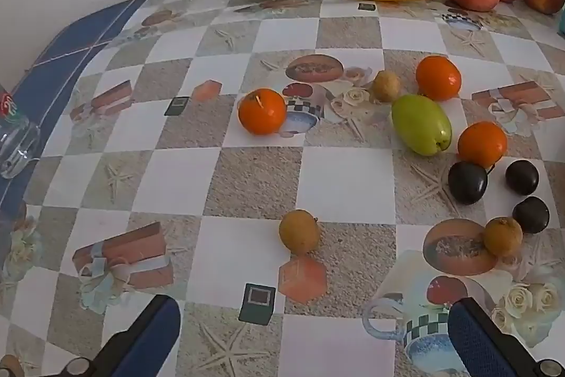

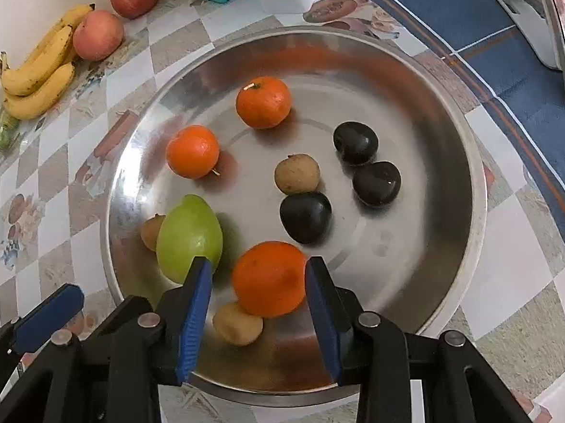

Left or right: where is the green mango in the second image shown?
left
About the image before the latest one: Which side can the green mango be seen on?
right
